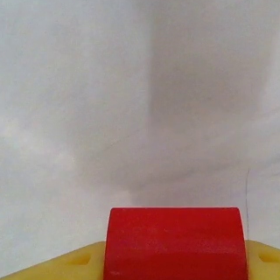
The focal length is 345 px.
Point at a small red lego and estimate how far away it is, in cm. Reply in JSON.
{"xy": [175, 264], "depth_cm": 7.4}
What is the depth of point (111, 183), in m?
0.112
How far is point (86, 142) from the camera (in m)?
0.107
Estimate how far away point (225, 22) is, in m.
0.095
